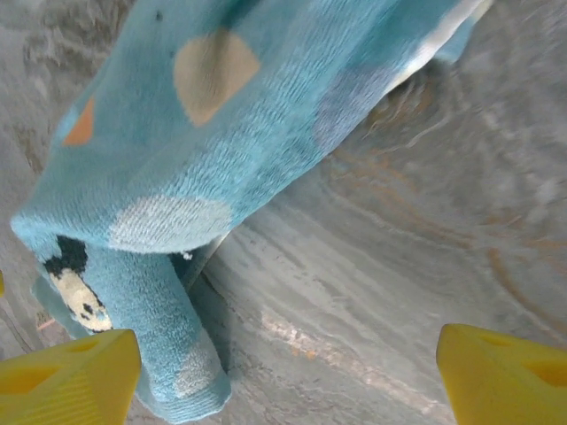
Distance of the surface at (301, 65) from the lens? Give it in centimetres. Just the number.
Answer: 10.4
Less than 7 centimetres from the camera: is that where the surface at (159, 185) is? Answer yes or no.
Answer: no
Say the depth of the surface at (144, 385). Give it in centimetres. Just the number.
Answer: 15.1
how far between the surface at (227, 253) and the surface at (138, 108)
Give it in centimetres. Just the number.
Answer: 7.8
Camera distance of the surface at (138, 108)? Give it in centimetres. Just the number.
Answer: 14.6
